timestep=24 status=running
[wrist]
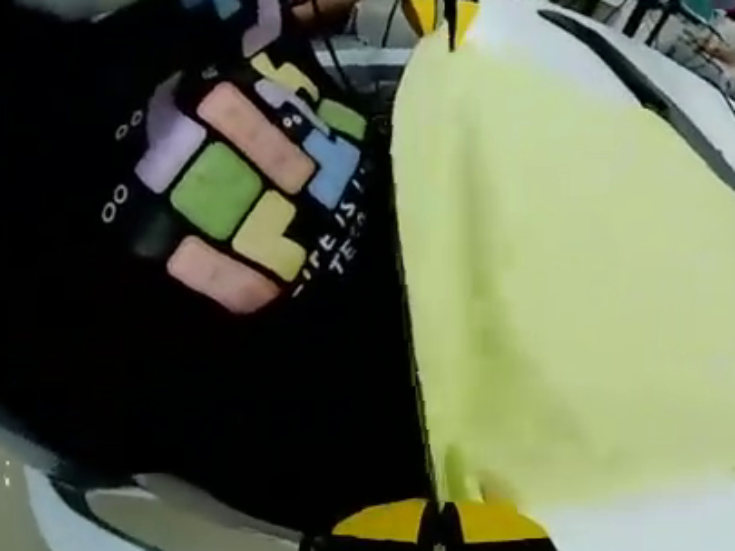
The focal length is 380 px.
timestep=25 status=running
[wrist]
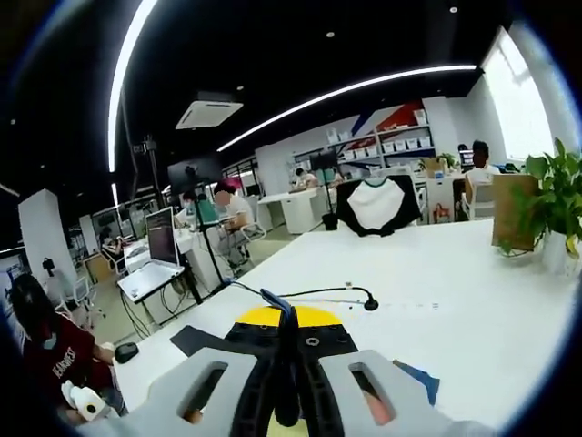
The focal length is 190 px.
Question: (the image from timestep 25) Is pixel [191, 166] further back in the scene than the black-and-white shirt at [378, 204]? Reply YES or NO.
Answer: YES.

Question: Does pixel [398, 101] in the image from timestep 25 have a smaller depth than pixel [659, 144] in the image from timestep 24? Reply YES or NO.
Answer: NO.

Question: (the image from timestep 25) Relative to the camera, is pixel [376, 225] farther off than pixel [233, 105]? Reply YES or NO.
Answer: NO.

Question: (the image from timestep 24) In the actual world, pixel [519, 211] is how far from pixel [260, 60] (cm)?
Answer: About 20.1 centimeters.

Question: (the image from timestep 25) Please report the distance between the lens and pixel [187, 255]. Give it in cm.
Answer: About 204.0 centimeters.

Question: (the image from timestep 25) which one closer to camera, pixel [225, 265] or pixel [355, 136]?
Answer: Pixel [225, 265].

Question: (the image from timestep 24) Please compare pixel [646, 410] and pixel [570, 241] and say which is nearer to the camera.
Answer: Pixel [646, 410].

